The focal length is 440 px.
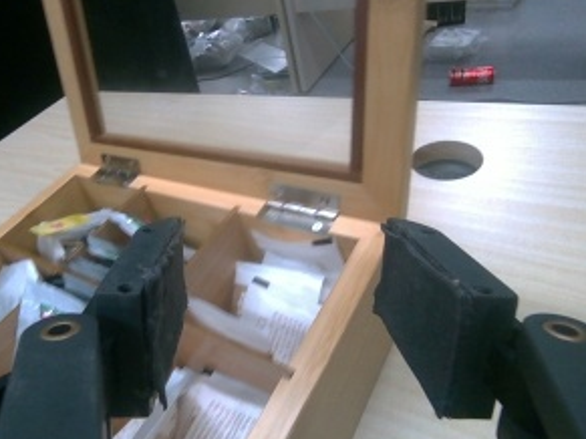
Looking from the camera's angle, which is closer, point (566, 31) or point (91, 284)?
point (91, 284)

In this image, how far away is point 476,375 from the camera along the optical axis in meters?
0.070

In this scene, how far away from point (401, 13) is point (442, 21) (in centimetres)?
206.6

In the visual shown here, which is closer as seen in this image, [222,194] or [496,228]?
[222,194]

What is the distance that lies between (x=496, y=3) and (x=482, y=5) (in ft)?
0.184

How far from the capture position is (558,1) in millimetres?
1950

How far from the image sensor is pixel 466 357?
0.228 ft

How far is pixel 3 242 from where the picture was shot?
247 millimetres

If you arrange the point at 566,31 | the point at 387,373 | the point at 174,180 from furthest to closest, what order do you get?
the point at 566,31 > the point at 174,180 > the point at 387,373

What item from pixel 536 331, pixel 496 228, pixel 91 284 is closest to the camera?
pixel 536 331

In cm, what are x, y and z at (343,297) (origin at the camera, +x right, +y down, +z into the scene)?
(1.9, 3.0, 17.3)

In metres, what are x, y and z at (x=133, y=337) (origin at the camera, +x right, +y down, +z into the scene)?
(-0.027, 0.020, 0.071)

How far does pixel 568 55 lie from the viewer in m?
1.620

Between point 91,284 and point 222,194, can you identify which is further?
point 222,194

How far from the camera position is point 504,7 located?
6.584 feet

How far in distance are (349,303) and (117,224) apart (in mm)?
135

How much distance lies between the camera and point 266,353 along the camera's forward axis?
164mm

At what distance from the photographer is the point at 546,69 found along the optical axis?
62.35 inches

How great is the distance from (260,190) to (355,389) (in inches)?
4.10

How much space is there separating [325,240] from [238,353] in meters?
0.064

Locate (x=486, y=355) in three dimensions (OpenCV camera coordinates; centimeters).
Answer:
(2.9, 2.1, 7.0)

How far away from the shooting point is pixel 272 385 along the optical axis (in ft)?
0.556

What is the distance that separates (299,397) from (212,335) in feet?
0.150
